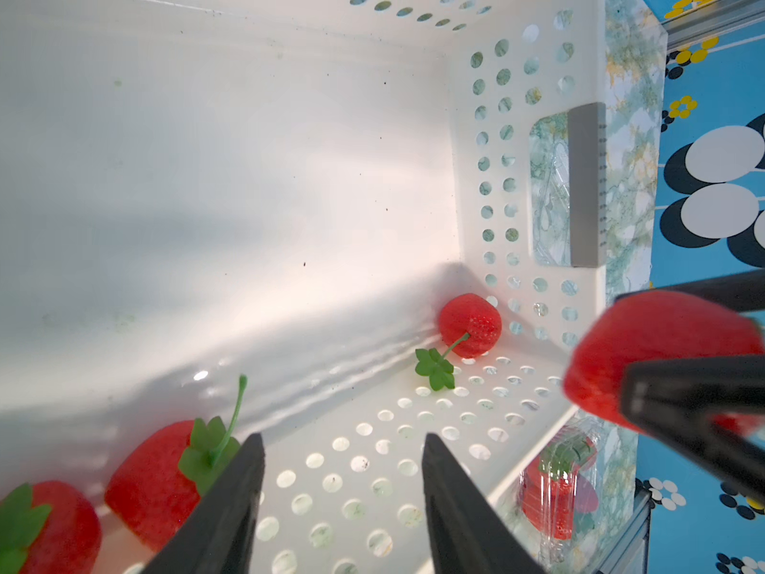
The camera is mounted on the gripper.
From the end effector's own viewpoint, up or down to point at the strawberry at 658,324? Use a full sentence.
To face the strawberry at 658,324 head-on, the arm should shift in its camera frame up.
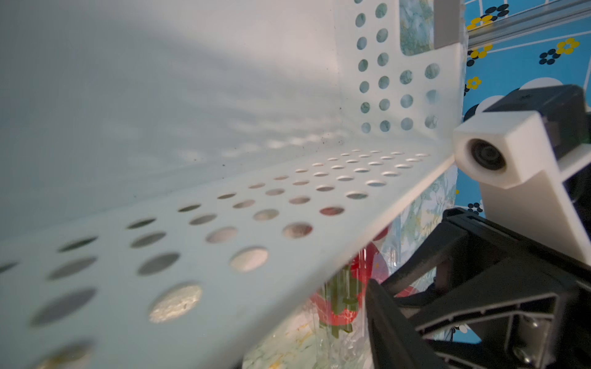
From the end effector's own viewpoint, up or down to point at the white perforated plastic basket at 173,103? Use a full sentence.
To face the white perforated plastic basket at 173,103 head-on, the arm should shift in its camera frame up.
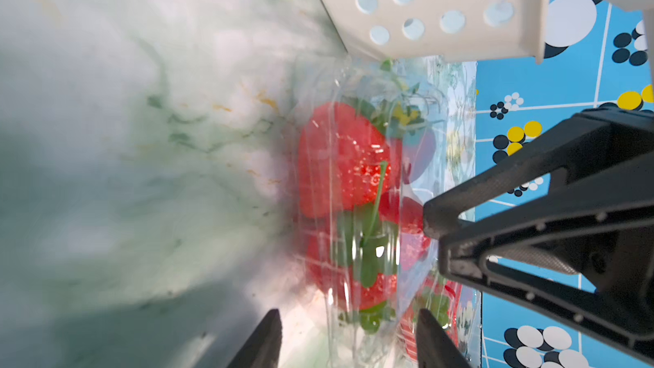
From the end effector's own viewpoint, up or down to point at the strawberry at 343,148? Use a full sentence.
To face the strawberry at 343,148 head-on, the arm should shift in its camera frame up.
